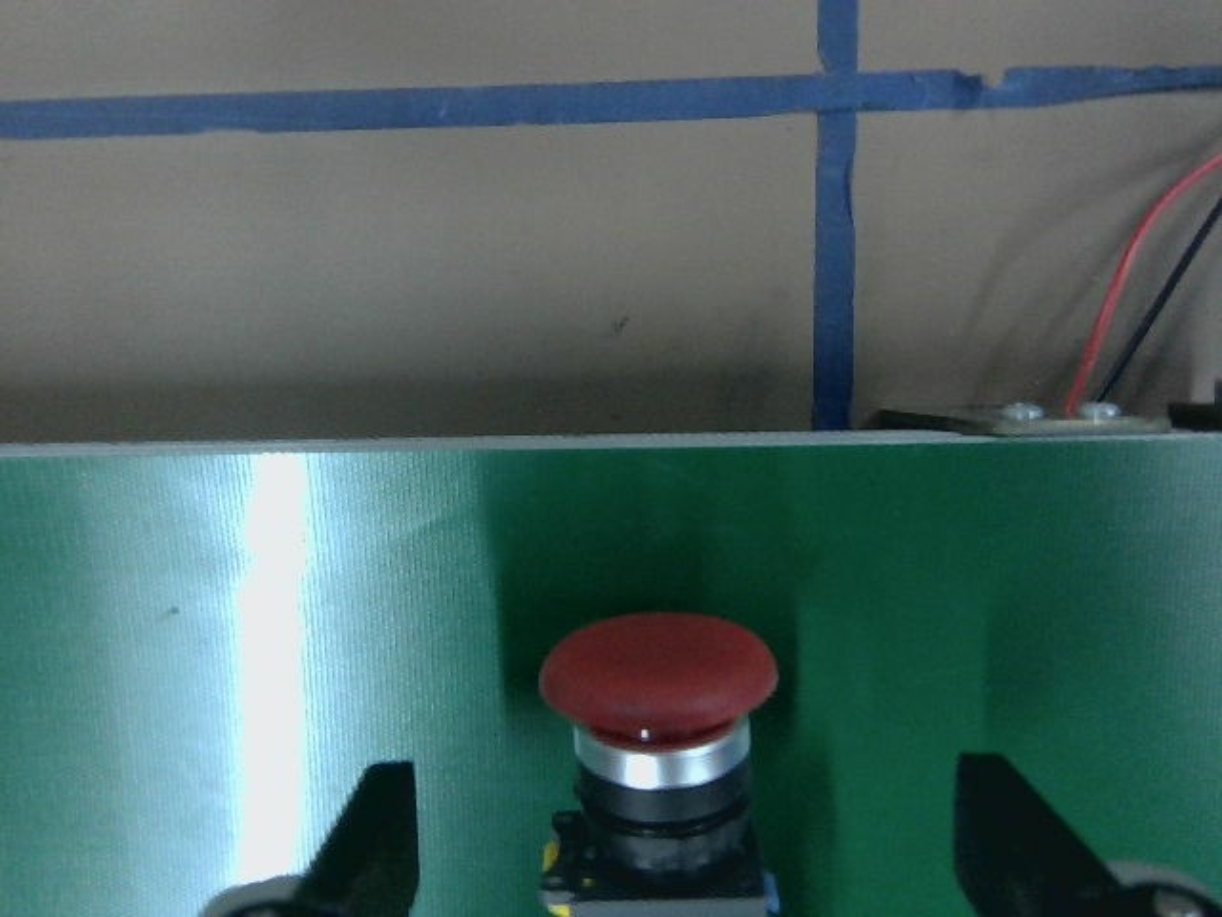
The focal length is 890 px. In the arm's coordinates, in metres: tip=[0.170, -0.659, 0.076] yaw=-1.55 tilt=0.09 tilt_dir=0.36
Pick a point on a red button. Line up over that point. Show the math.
Red button: pixel (669, 677)
Going straight down, the gripper lands at: (680, 778)
Offset right in the image ≈ -0.002 m
Offset up in the image ≈ 0.021 m
Image right, in the arm's axes = (cos(yaw), sin(yaw)) = (cos(-1.55), sin(-1.55)) = (0.021, -1.000)
Image up, in the arm's axes = (-sin(yaw), cos(yaw)) = (1.000, 0.021)
Move = offset right × image right + offset up × image up = -0.002 × (0.021, -1.000) + 0.021 × (1.000, 0.021) = (0.021, 0.002) m
Target = tip + move = (0.170, -0.659) + (0.021, 0.002) = (0.191, -0.657) m
Distance to move = √(0.021² + 0.002²) = 0.021 m
Lined up already (within 0.02 m)? 0.021 ≥ 0.02, so no
